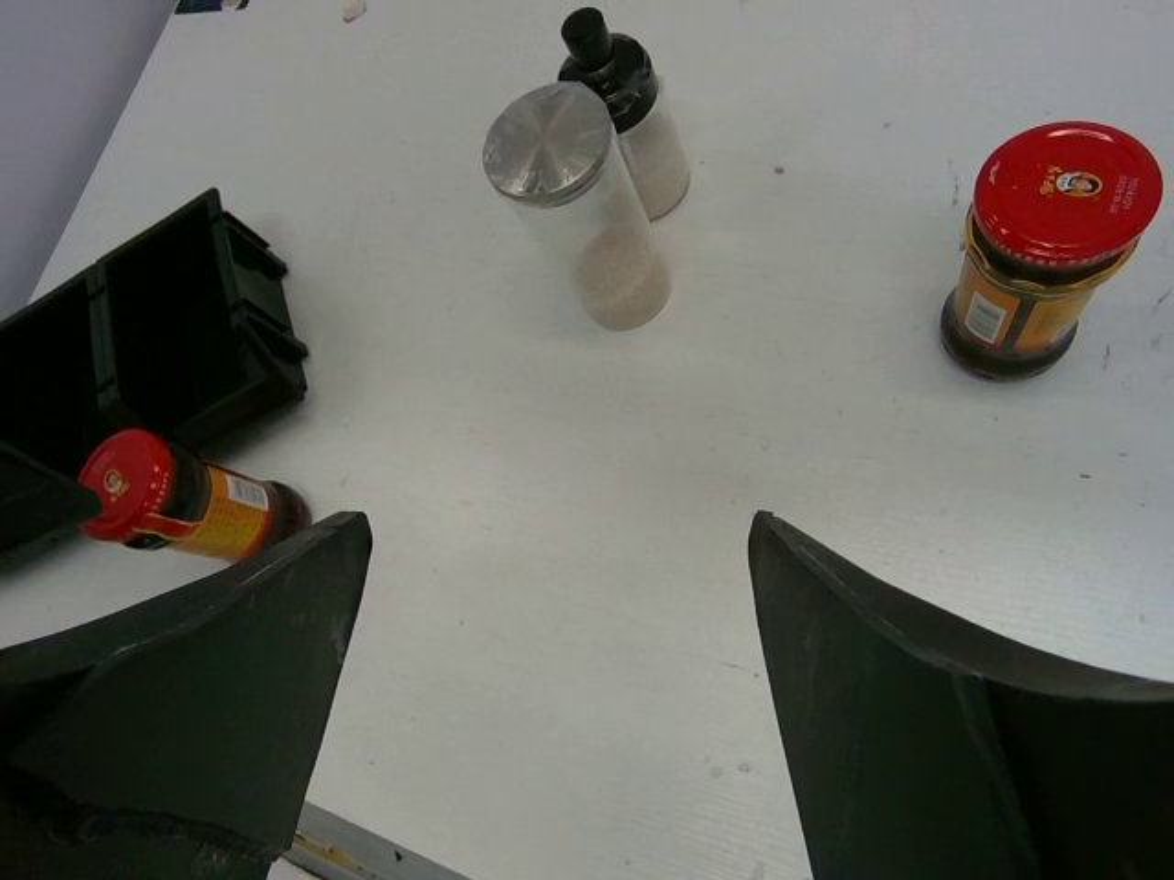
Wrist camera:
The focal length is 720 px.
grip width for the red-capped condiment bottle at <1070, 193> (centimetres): 6.2
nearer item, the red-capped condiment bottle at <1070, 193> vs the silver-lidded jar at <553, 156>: red-capped condiment bottle
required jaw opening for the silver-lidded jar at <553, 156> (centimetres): 6.1
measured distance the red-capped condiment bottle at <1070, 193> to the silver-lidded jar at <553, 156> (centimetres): 22.6
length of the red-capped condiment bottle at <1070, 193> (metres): 0.134
